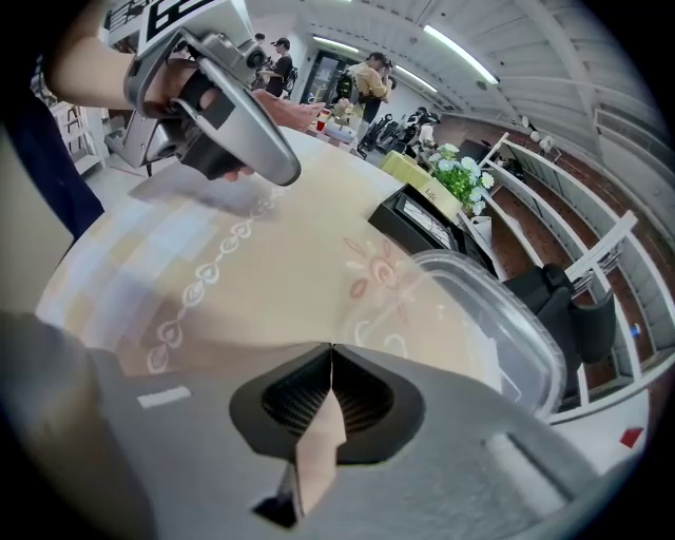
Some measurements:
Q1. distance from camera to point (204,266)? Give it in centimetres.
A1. 10.6 cm

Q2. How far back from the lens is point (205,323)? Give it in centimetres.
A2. 8.7 cm

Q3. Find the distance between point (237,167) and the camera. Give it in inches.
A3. 4.5 in

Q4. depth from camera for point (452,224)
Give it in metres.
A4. 0.329 m

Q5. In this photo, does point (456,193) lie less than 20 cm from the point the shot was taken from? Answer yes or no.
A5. no

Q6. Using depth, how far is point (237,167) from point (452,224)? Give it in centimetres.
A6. 43.2 cm

